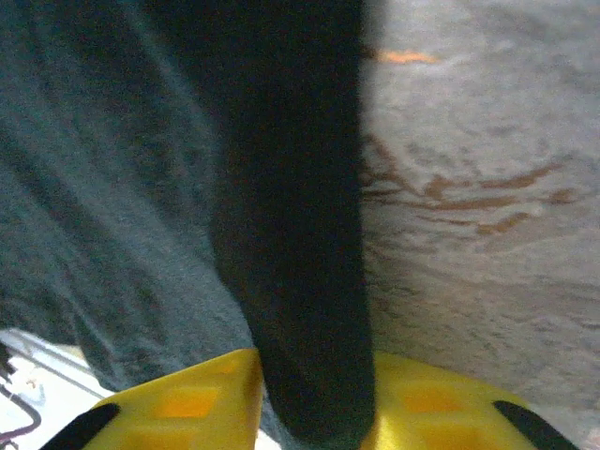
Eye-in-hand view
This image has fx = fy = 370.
What's the camera's distance to point column 153, row 408? -> The depth is 0.064 m.
Is it point column 152, row 302 or point column 504, row 316 that's closer to the camera? -> Point column 504, row 316, it seems.
How much distance separates the camera from point column 39, row 75? -> Point column 39, row 75 sits about 0.075 m away.
How far into the scene is point column 297, row 329, counting from the camera? -> Roughly 0.070 m.
How far would I have to move to get from point column 532, row 273 to point column 153, row 408 in a straight line? -> Looks like 0.068 m.
